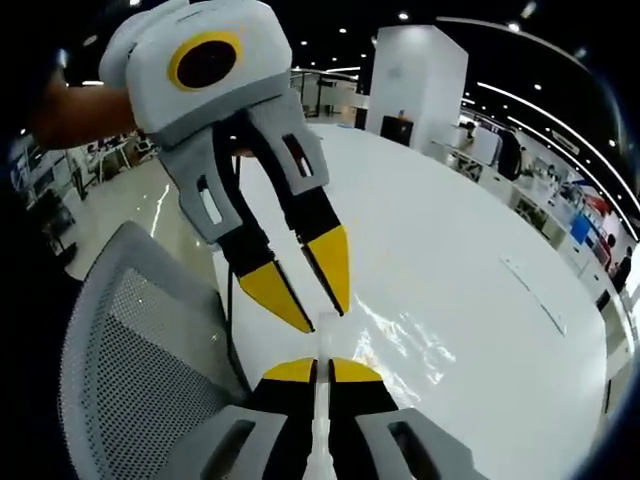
ok so the spot at pixel (327, 81) and the spot at pixel (401, 335), which one is further away from the camera in this shot the spot at pixel (327, 81)
Say the depth of the spot at pixel (379, 334). roughly 9.7 in
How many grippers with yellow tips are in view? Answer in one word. Two
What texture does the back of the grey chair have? Mesh with small holes
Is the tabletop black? No, the tabletop is white.
